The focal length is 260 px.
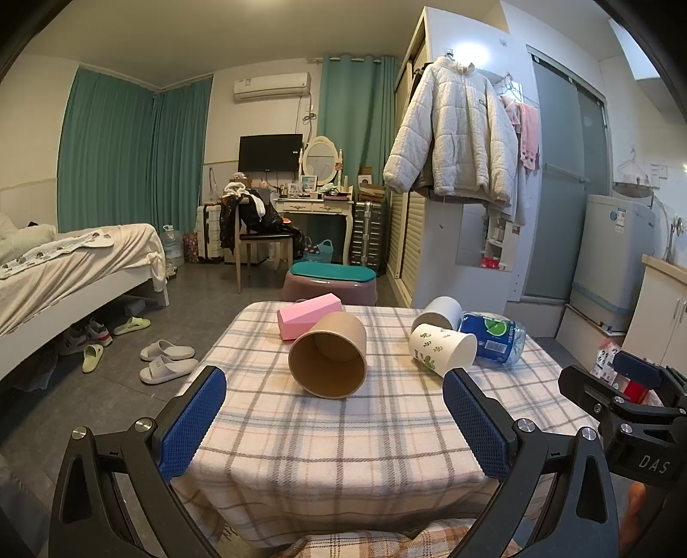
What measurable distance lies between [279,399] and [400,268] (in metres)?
1.939

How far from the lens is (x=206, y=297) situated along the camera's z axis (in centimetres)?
183.1

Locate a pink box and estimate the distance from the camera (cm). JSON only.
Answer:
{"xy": [308, 313], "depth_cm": 40.1}

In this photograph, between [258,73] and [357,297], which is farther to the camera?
[258,73]

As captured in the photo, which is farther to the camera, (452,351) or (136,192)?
(136,192)

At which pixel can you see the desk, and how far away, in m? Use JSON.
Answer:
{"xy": [327, 432], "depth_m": 0.244}

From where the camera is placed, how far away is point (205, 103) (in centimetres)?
242.9

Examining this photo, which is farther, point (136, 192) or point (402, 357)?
point (136, 192)

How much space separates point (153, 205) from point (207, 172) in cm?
100.4

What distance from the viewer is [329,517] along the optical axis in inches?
7.99

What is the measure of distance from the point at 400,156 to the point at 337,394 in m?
0.981

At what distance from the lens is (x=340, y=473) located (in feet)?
0.647

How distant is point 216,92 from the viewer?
7.693 ft

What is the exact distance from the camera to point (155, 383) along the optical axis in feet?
2.948

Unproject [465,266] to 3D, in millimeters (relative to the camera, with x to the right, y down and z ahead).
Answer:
(719, -148, 1312)

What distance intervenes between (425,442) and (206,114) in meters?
3.723

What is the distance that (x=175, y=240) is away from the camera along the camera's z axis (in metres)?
2.460

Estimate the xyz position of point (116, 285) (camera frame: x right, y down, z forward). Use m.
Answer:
(-1.223, -0.049, 1.112)

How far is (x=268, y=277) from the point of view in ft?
7.643

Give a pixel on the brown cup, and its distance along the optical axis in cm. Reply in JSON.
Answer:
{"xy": [329, 361], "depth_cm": 35.2}
